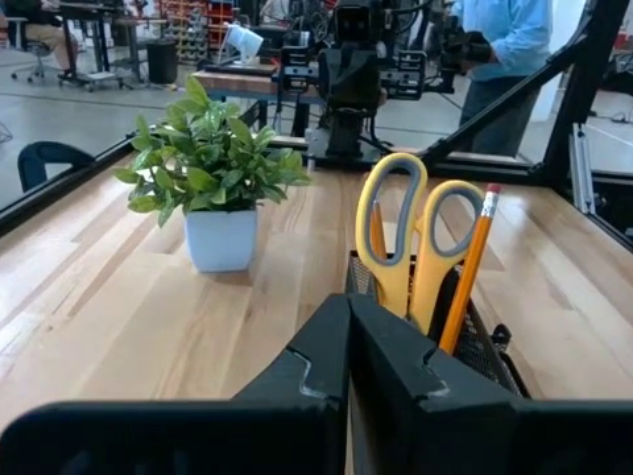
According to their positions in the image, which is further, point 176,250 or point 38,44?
point 38,44

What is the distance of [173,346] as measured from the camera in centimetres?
32.1

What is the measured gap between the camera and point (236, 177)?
345 mm

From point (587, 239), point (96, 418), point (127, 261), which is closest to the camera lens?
point (96, 418)

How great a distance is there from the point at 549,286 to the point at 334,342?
43.7cm

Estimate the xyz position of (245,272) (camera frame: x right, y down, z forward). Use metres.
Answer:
(-0.069, 0.034, 0.420)

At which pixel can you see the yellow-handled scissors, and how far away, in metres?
[421, 231], 0.239 metres

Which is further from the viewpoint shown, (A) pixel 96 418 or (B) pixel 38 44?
(B) pixel 38 44

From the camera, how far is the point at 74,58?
484.8 cm

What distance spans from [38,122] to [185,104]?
14.369 feet

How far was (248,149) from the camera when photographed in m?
0.354

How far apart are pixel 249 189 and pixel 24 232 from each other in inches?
10.81

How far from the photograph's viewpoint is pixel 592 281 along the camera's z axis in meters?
0.459

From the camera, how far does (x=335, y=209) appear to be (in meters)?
0.578

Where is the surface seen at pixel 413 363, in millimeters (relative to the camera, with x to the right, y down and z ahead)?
(16, 20, 69)

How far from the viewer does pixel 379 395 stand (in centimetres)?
7.8

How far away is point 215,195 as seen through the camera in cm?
33.7

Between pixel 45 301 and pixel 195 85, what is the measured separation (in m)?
0.219
